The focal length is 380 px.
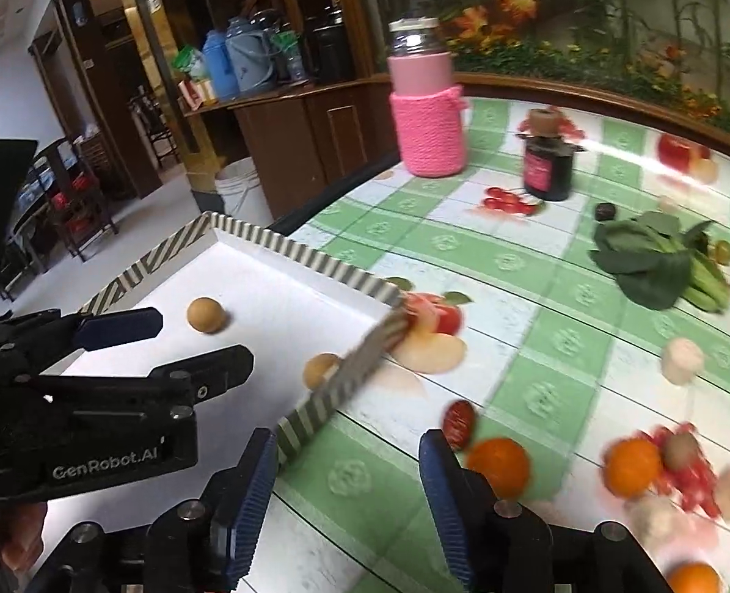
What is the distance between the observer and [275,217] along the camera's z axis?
1.81 metres

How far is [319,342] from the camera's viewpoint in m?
0.24

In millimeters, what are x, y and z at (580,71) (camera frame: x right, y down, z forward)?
(656, -707, 856)

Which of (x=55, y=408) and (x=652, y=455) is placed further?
(x=652, y=455)

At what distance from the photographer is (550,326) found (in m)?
0.23

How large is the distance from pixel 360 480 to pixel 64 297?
2795mm

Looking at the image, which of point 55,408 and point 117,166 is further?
point 117,166

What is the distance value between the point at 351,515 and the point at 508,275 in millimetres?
203

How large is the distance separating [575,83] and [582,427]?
1.14m

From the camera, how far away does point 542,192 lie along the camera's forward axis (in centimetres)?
34.9

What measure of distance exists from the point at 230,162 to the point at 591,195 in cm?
198.9

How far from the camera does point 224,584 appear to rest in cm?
5.3

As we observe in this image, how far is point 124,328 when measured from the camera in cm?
17.4

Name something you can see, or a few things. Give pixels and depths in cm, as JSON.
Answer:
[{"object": "tray", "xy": [336, 394], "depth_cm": 20.0}, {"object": "red date", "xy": [460, 423], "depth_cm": 17.6}]

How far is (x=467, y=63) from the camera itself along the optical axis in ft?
3.37

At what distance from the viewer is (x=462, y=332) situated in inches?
9.41

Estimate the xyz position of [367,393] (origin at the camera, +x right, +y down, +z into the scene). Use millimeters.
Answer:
(2, 57, 217)

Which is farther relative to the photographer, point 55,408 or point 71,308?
point 71,308
